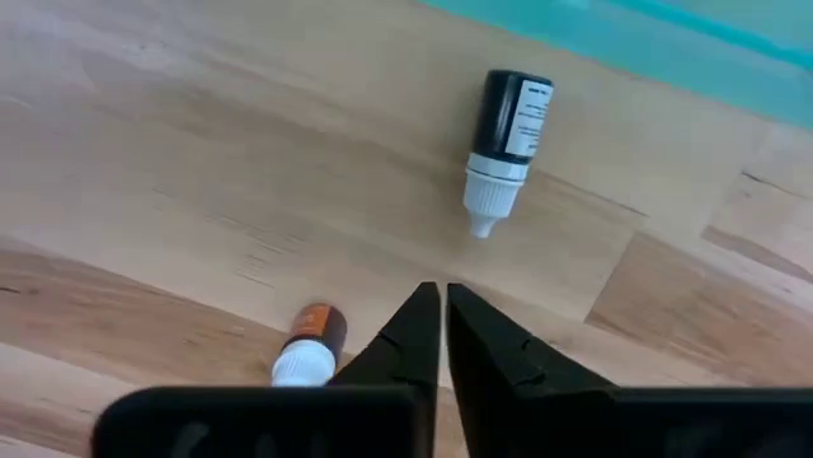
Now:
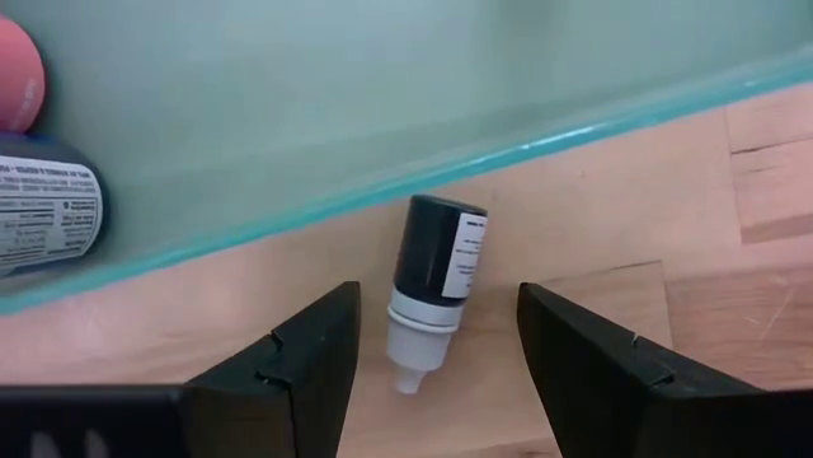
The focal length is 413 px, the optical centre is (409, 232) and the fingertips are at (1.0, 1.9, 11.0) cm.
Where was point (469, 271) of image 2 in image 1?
[531, 133]
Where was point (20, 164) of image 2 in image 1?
out of view
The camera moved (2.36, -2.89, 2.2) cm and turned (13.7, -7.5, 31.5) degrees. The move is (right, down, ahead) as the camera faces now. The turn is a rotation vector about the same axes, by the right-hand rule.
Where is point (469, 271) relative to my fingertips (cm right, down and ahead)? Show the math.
In image 1: (531, 133)
Lens distortion: small
With the camera's turn undone = (531, 133) rotated by (-13.7, 7.5, -31.5) degrees = (538, 164)
Disparity in y = 164 - 271 = -107 px
Pixels from centre = 164 - 232 = -68 px
Depth = (focal length * move down - pixels from centre * move ahead) / disparity = (413 * (-2.89) - (-68) * 2.2) / (-107) = (-1193.57 - (-149.6)) / (-107) = -1043.97 / (-107) = 9.8 cm
Right of the camera = (x - centre x) * depth / focal length = (469 - 409) * 9.8 / 413 = 1.4 cm
Down from the camera = (y - centre y) * depth / focal length = (271 - 232) * 9.8 / 413 = 0.9 cm
From the fingertips = (right, down, depth) - fingertips = (1.4, 0.9, 9.8) - (1.0, 1.9, 11.0) = (0.4, -1.0, -1.2) cm
Would closing now pinch that exact spot? maybe
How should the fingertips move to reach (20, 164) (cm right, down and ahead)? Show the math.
In image 1: out of view, so can't triangulate
Depth by eye ~ 9.0 cm
Right of the camera = (x - centre x) * depth / focal length = (20 - 409) * 9.0 / 413 = -8.5 cm
Down from the camera = (y - centre y) * depth / focal length = (164 - 232) * 9.0 / 413 = -1.5 cm
From the fingertips = (right, down, depth) - fingertips = (-8.5, -1.5, 9.0) - (1.0, 1.9, 11.0) = (-9.5, -3.4, -2.0) cm
Would closing now pinch that exact spot? no
